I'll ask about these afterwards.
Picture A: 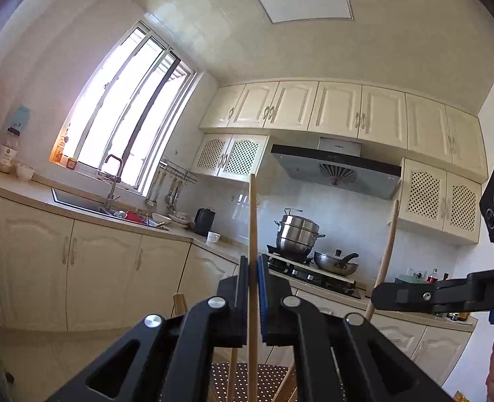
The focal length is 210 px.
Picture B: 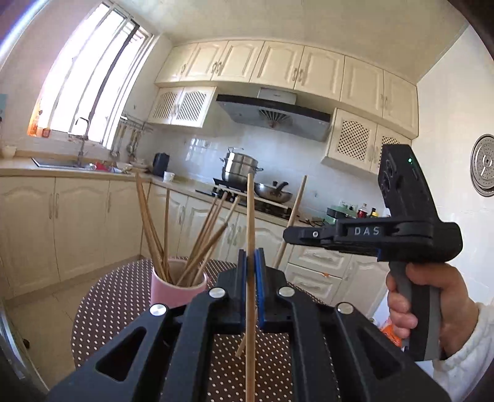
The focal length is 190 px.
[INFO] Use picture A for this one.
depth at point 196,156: 2.05m
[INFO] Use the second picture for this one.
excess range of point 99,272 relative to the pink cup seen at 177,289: 0.82m
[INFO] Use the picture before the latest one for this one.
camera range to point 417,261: 1.14m
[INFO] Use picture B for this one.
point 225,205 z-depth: 1.28m
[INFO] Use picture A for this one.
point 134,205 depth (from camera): 1.54m
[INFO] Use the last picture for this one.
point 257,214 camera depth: 1.24m
